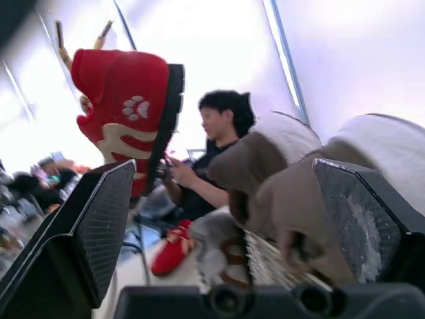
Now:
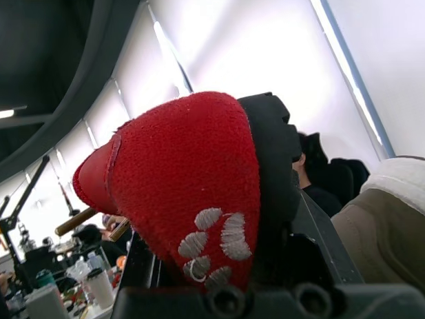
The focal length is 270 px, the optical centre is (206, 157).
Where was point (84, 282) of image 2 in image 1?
[17, 229]
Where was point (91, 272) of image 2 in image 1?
[26, 219]
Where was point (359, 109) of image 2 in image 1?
[285, 75]
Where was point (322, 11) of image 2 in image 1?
out of view
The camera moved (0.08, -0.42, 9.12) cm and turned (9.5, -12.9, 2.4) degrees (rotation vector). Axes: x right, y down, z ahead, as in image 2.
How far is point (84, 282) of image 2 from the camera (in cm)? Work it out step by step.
In image 1: (17, 229)
Lens distortion: small
Without the rotation = (17, 229) rotated by (-9.5, 12.9, -2.4) degrees = (92, 274)
Disparity in x = 92 - 84 = 8 px, too small to triangulate
Depth ~ 131.5 cm
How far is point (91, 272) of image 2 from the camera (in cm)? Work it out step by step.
In image 1: (26, 219)
Lens distortion: small
Without the rotation = (26, 219) rotated by (-9.5, 12.9, -2.4) degrees = (100, 264)
Disparity in x = 100 - 91 = 9 px, too small to triangulate
Depth ~ 122.8 cm
